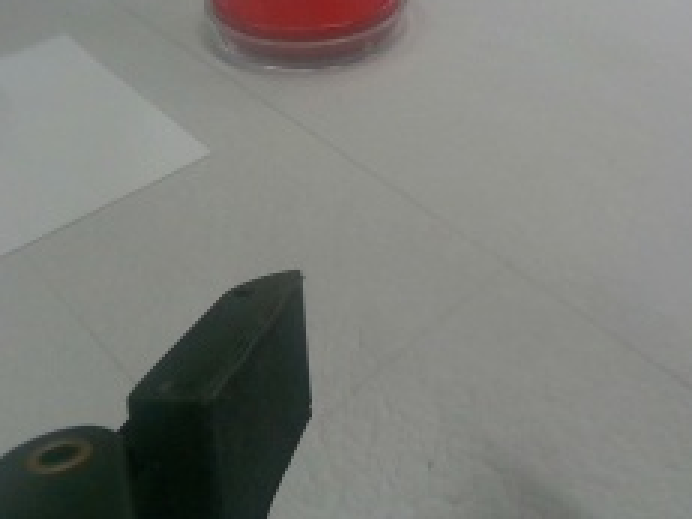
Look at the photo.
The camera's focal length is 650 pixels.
### Relative to the camera, is the point at (295, 169) farther off than the point at (534, 394)? Yes or no?
yes

### Which is closest to the camera between the point at (79, 46) and the point at (157, 349)? Tell me briefly.
The point at (157, 349).

### The point at (190, 79): less than 15 cm from camera? Yes or no?
no

### How much is the distance from the point at (534, 394) to the point at (190, 79)? Tell me briefly.
Approximately 17.4 cm.

### What's the camera's distance to the point at (205, 193)? Tell me briefly.
Close to 20.8 cm.

### I need to know: is the point at (537, 136) over 29 cm from the camera? Yes or no?
no

### I'd like to know the distance between the point at (205, 193) and the point at (537, 136). Tell me briefly.
They're about 10.9 cm apart.

### Work out how far the point at (157, 349) is from the point at (295, 169). Tell me briefly.
Close to 7.3 cm.

